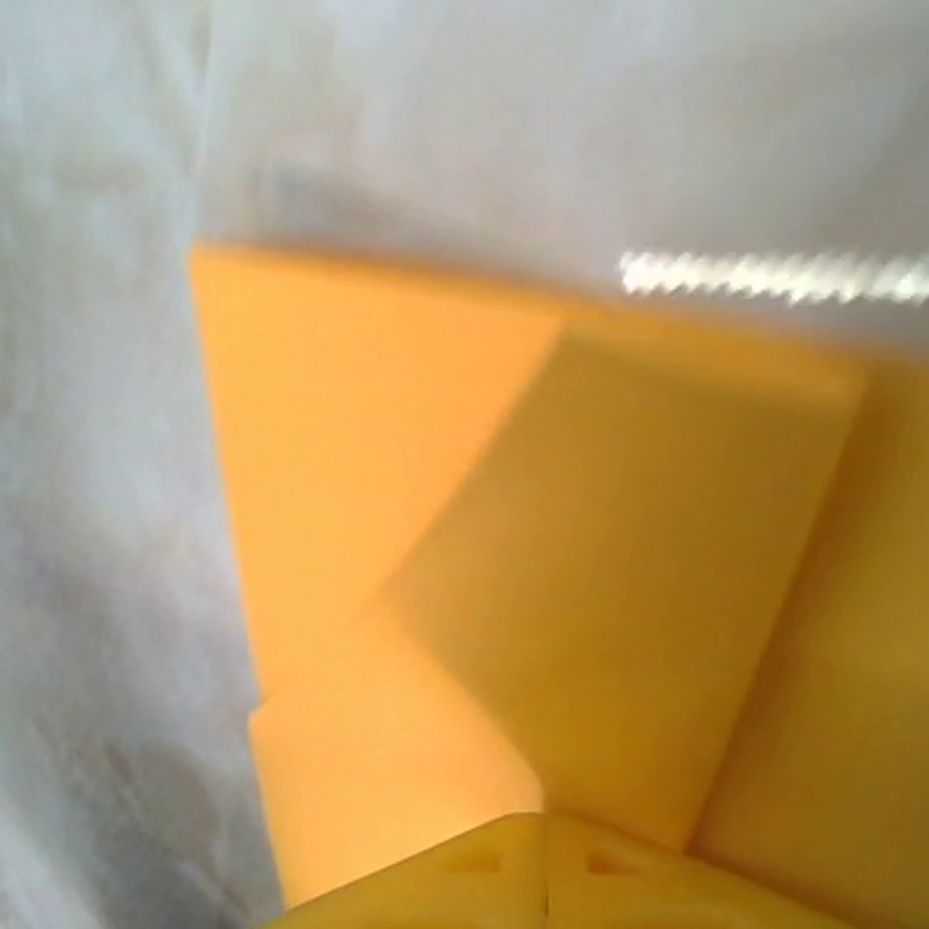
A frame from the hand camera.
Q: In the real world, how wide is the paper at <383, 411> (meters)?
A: 0.049 m.
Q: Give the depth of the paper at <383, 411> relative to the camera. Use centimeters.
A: 9.0 cm.
